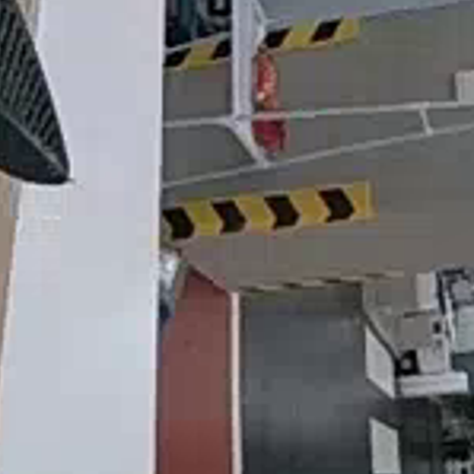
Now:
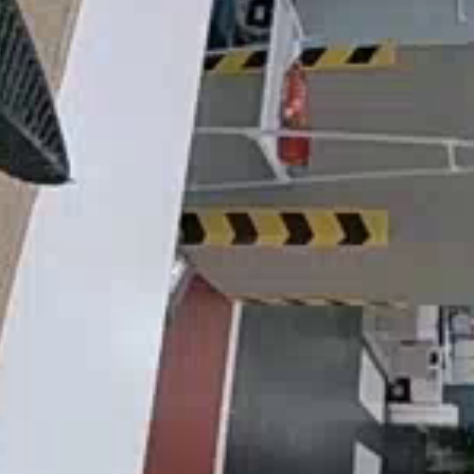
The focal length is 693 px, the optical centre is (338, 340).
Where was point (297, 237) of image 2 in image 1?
[284, 219]
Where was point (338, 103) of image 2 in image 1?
[308, 81]
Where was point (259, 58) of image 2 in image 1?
[225, 47]
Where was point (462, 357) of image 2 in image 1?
[466, 325]
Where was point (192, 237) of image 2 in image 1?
[182, 231]
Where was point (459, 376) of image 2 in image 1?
[465, 344]
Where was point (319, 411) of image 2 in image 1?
[330, 394]
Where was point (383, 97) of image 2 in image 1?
[351, 69]
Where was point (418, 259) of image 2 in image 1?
[405, 225]
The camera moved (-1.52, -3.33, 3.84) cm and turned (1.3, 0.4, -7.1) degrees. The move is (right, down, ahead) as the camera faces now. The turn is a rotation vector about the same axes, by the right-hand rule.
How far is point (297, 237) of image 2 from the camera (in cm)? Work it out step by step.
Match in image 1: (284, 219)
Lens distortion: small
Corrected for the turn = (284, 219) rotated by (-1.3, -0.4, 7.1) degrees = (294, 229)
Disparity in y = 229 - 237 = -8 px, too small to triangulate
Depth ≈ 230.4 cm
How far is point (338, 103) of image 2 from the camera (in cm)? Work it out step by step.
Match in image 1: (308, 81)
Lens distortion: small
Corrected for the turn = (308, 81) rotated by (-1.3, -0.4, 7.1) degrees = (334, 97)
Disparity in y = 97 - 103 = -6 px, too small to triangulate
Depth ≈ 236.0 cm
